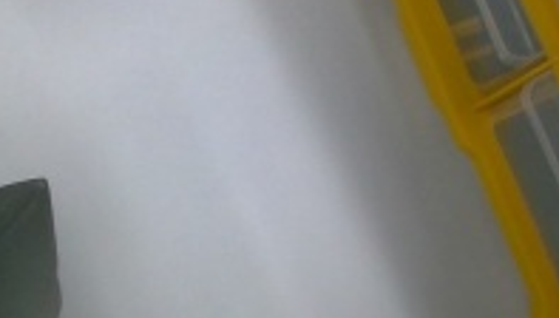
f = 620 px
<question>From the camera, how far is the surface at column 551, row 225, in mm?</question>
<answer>288 millimetres.</answer>
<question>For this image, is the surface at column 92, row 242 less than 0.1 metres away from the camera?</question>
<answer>No.</answer>
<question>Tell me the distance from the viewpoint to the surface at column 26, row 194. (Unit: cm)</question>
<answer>8.7 centimetres.</answer>
